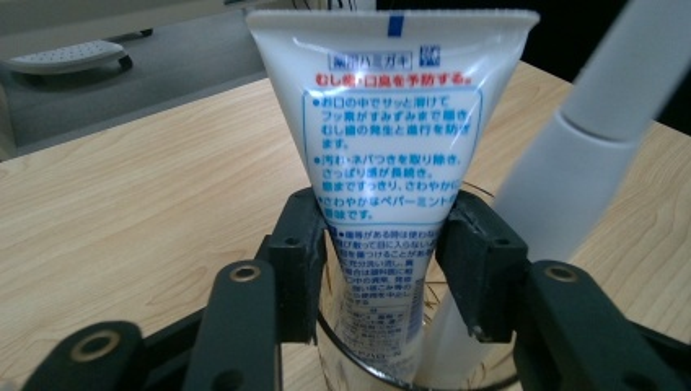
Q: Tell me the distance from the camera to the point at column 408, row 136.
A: Around 7.8 cm.
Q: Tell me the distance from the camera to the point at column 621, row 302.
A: Around 20.6 cm.
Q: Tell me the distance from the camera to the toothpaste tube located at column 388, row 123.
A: Around 7.7 cm.
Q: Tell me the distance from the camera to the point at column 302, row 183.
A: Around 26.7 cm.
